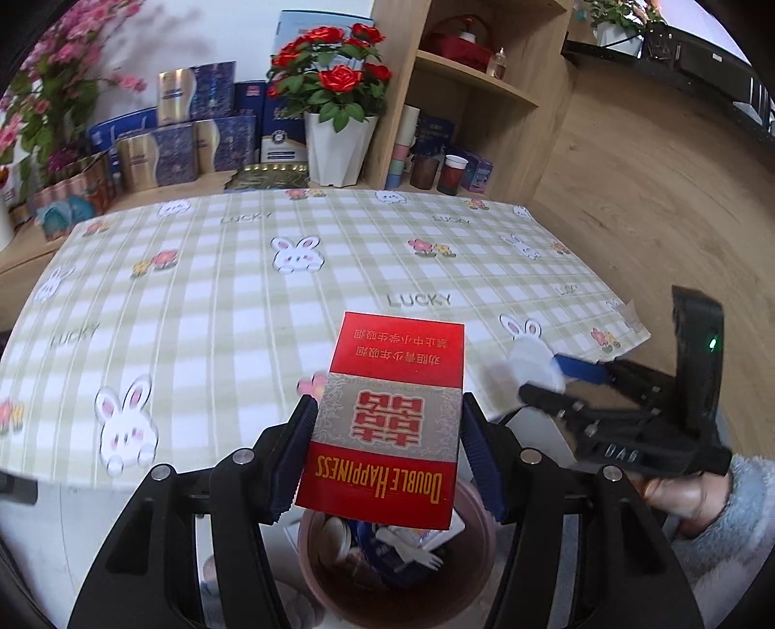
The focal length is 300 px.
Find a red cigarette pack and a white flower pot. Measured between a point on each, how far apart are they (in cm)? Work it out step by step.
Red cigarette pack: pixel (383, 446), depth ≈ 9.6 cm
White flower pot: pixel (334, 156), depth ≈ 60.1 cm
Difference across the image ≈ 43.7 cm
Depth difference = 60.1 - 9.6 = 50.5 cm
Total distance = √(difference across the image² + depth difference²) = √(43.7² + 50.5²) = 66.8 cm
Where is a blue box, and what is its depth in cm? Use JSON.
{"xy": [224, 141], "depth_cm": 60.6}
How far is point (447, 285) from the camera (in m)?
0.42
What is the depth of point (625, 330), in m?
0.47
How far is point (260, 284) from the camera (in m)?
0.34
